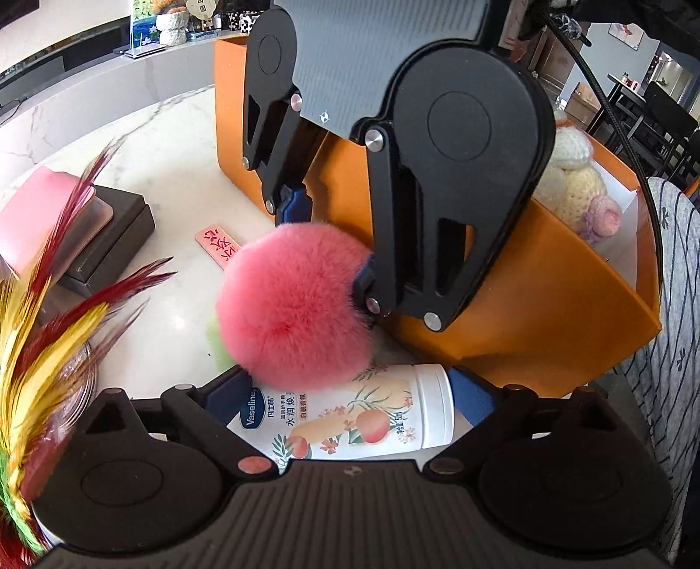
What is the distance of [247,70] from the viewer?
0.393 ft

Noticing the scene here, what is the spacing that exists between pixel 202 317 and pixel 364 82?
0.150 meters

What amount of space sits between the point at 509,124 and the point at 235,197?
0.223 m

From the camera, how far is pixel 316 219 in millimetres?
181

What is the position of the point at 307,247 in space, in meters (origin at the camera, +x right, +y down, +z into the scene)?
(-0.019, -0.019, 0.137)

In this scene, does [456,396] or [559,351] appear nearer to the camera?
[559,351]

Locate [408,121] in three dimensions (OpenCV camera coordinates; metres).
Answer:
(0.016, -0.047, 0.081)

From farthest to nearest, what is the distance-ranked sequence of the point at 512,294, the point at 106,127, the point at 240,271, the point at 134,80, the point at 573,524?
1. the point at 134,80
2. the point at 106,127
3. the point at 240,271
4. the point at 512,294
5. the point at 573,524

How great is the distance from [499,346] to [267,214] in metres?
0.178

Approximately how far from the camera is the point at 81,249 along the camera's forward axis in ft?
0.465

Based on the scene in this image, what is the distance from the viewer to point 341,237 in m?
0.147

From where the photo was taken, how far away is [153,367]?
0.151 metres

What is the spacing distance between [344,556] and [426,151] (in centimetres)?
9.3

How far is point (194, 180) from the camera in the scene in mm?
245

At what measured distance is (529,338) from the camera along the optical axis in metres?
0.117

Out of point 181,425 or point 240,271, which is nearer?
point 181,425

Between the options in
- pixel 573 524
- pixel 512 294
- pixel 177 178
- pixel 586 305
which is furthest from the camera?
pixel 177 178

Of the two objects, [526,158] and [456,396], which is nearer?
[526,158]

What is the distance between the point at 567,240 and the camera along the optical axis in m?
0.088

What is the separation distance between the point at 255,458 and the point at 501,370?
118 mm

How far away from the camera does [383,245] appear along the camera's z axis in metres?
0.110

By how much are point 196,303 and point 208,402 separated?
0.094m

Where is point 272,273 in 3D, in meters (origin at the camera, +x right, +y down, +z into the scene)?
(-0.032, -0.008, 0.132)
